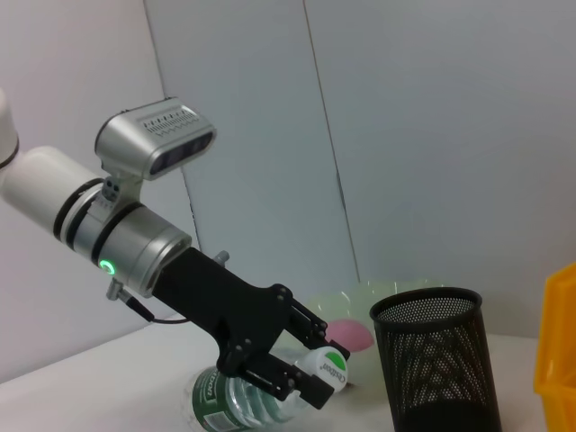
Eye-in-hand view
- closest between pixel (40, 413) and the pink peach @ (348, 336): the pink peach @ (348, 336)
- pixel (25, 194) to pixel (292, 62) dist: 41.5 centimeters
- pixel (493, 179) camera range: 55.2 centimeters
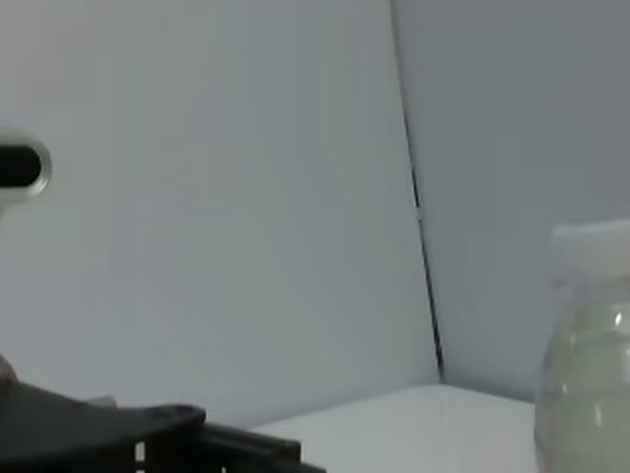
- closest between pixel (625, 307) and pixel (488, 363): pixel (625, 307)
- pixel (488, 363) to pixel (44, 113) dist: 38.9 centimeters
- pixel (179, 131) camera range: 90.2 centimeters
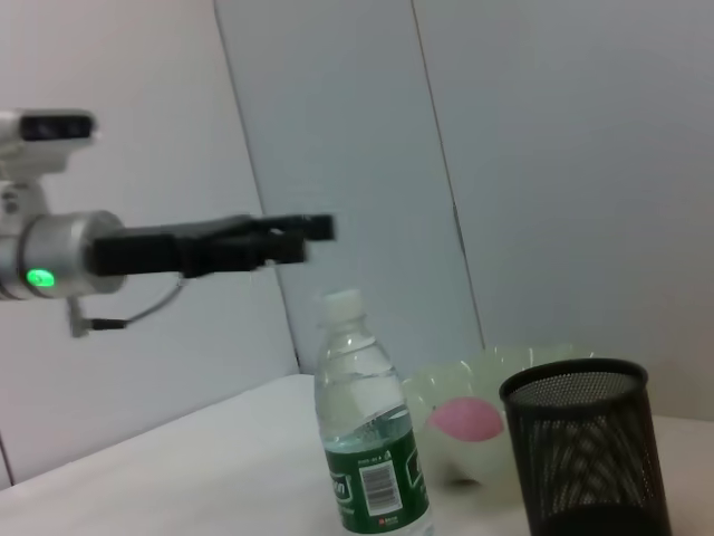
- closest between the pink peach @ (466, 419) and the bottle @ (363, 430): the bottle
- the pen holder @ (580, 447) to the pink peach @ (466, 419) dist: 16.1 centimeters
- the pen holder @ (580, 447) camera range: 35.8 centimeters
